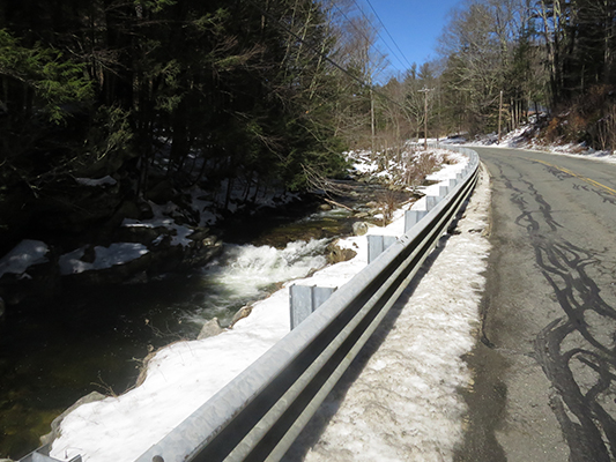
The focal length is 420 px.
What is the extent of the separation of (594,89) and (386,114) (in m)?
14.9

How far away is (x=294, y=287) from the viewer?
279 cm

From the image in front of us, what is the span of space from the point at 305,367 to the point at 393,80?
58.0 metres

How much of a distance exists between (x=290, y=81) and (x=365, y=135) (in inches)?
269

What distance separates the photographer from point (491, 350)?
11.1 feet

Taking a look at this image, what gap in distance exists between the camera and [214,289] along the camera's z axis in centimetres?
997

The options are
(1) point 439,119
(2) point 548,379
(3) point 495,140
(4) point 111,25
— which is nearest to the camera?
(2) point 548,379

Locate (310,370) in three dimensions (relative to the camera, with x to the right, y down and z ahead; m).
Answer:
(0.01, 0.74, 2.24)

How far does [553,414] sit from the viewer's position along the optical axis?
257cm

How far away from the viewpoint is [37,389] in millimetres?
5901

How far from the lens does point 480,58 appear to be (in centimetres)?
5528

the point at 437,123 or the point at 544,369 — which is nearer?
the point at 544,369

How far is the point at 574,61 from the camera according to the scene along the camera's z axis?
1523 inches

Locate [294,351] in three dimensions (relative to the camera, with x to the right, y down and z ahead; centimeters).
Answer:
(-7, 59, 206)

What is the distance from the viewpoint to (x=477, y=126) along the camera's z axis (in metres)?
58.3

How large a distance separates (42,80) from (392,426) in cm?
830

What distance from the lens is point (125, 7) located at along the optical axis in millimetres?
11657

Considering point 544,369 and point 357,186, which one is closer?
point 544,369

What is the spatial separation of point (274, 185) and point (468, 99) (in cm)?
5282

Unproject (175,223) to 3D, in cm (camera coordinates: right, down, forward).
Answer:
(-409, -23, 1299)

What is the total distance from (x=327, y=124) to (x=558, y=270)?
40.8ft

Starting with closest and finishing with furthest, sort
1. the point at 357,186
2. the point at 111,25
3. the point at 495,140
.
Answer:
the point at 111,25, the point at 357,186, the point at 495,140
